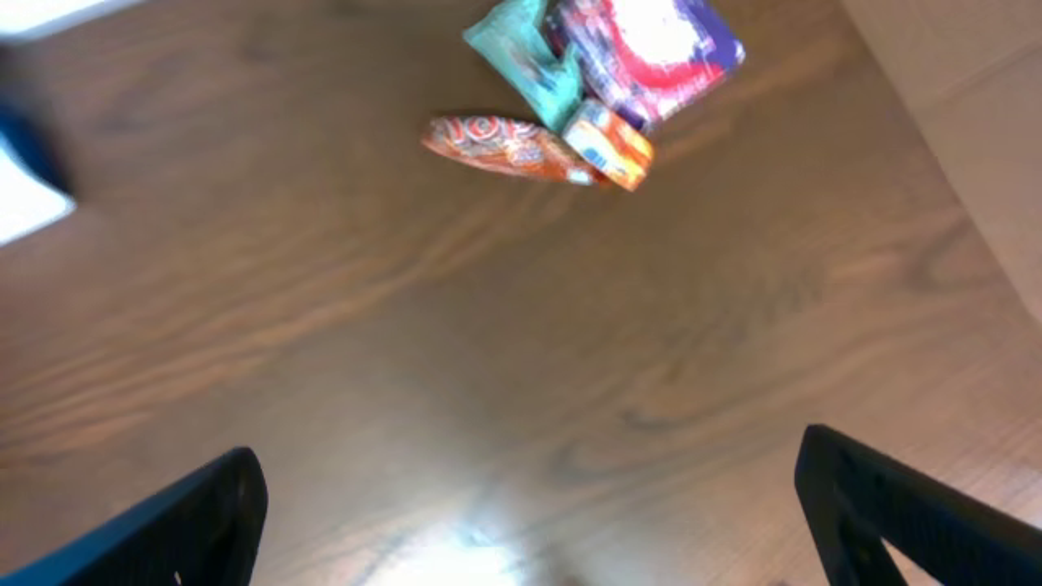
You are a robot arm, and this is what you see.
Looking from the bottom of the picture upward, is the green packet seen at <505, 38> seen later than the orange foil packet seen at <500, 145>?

yes

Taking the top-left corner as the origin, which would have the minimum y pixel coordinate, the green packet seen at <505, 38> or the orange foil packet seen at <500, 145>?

the green packet

